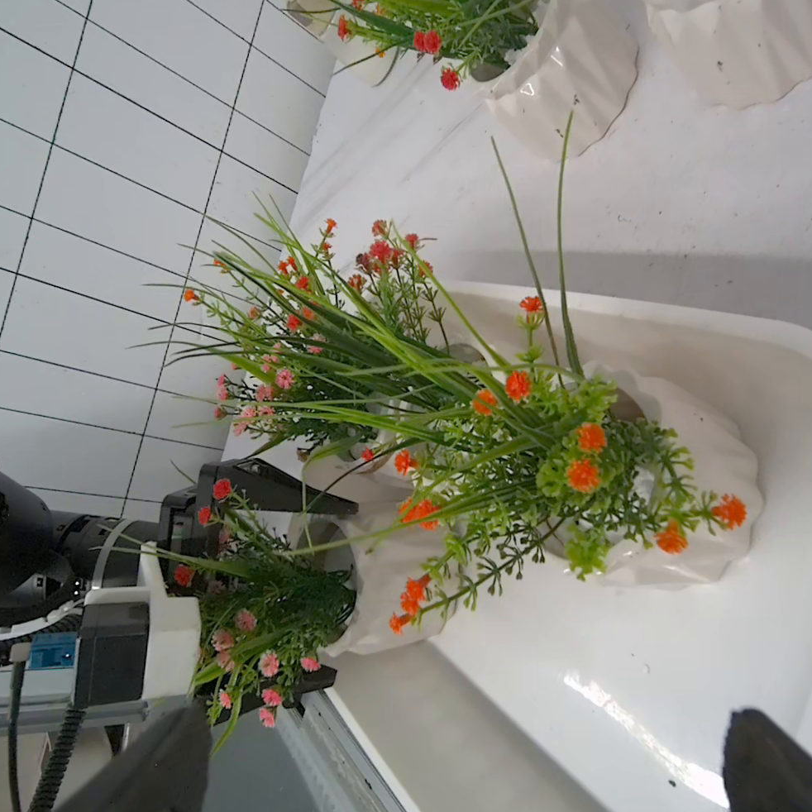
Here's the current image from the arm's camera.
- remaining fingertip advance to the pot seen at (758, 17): 23.6 centimetres
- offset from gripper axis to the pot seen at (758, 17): right by 13.0 centimetres; up by 12.8 centimetres
